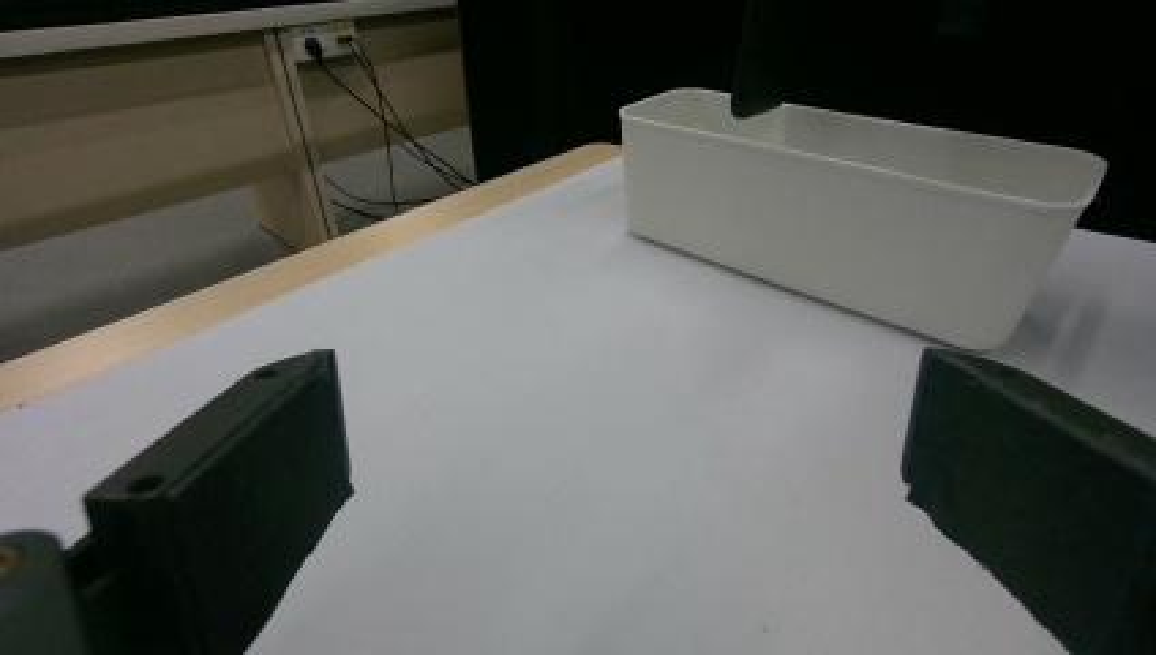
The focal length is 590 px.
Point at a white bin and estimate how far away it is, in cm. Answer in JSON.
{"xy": [903, 219], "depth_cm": 32.0}
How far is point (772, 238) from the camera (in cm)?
37.9
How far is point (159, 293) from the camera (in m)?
1.715
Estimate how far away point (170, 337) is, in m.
0.390
